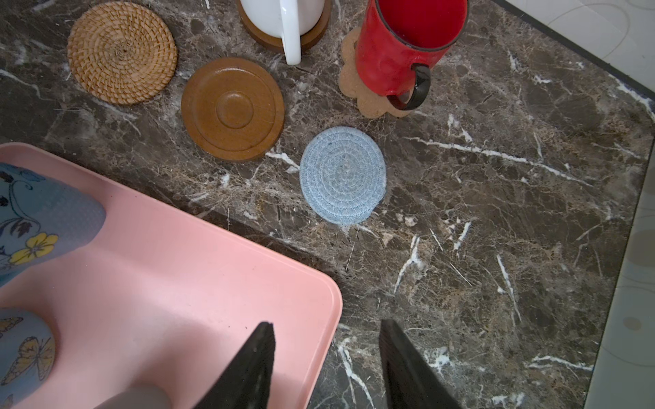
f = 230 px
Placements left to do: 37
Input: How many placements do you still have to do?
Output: 37 placements
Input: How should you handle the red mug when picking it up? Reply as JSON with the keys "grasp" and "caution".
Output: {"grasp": "hold it firmly by the handle or rim", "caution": "keep it upright and lift it slowly so it doesn't knock into anything"}
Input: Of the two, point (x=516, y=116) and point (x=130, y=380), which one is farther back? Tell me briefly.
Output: Point (x=516, y=116).
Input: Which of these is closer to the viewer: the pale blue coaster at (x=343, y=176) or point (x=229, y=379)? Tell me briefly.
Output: Point (x=229, y=379).
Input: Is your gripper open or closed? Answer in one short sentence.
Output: The gripper is open.
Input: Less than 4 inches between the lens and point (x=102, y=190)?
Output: No
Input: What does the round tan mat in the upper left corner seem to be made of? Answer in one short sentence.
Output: It seems to be made of a woven natural fibre, such as straw or rattan.
